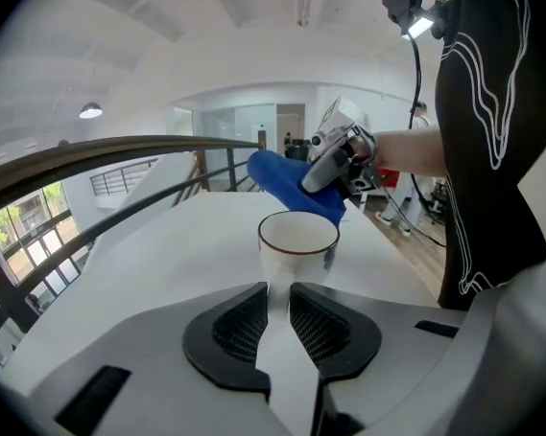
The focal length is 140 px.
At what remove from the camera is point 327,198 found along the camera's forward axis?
0.19 m

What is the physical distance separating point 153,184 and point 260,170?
2.49m

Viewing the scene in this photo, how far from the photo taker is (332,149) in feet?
0.58

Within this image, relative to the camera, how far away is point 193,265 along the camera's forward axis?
22.7cm

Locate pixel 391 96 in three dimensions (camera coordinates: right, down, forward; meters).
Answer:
(2.386, -2.470, 1.867)

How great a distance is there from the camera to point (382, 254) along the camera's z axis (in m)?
0.23

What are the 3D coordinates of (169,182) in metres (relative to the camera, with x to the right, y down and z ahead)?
(-1.811, -0.606, 2.199)

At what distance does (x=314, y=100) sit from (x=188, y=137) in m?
4.57

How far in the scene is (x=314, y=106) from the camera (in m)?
3.60

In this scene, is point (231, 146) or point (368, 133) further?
point (231, 146)

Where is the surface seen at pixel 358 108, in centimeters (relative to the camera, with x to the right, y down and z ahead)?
(14.7, -19.0, 19.1)

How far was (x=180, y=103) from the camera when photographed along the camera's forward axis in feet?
10.12

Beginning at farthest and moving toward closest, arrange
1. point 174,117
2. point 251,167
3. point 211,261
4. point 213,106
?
point 213,106 > point 174,117 > point 211,261 > point 251,167

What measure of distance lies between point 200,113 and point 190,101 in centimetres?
97.9

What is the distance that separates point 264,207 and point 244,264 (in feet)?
0.78

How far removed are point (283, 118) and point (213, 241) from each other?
510.9 centimetres

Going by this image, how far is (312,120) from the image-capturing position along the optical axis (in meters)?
3.83

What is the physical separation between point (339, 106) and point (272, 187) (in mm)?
168

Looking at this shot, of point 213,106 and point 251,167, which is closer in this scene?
point 251,167

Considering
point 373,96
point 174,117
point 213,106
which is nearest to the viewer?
point 373,96

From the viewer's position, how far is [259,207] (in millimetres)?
444

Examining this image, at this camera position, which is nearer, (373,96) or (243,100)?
(373,96)

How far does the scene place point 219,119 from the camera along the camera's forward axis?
419.5 cm
